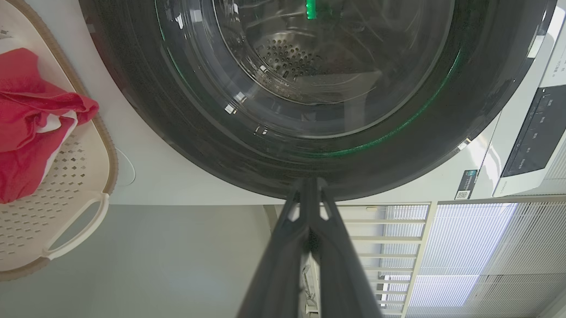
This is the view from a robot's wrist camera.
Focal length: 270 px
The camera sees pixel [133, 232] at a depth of 67.2 centimetres.
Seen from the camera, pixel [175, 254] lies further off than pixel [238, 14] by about 49.9 centimetres.
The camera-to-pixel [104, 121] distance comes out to 43.9 centimetres.
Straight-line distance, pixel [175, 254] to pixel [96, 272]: 29.3 centimetres.
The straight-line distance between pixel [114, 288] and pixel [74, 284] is 11.1 centimetres.
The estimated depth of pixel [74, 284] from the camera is 52.2 centimetres.
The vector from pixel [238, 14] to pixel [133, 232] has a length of 57.4 centimetres.
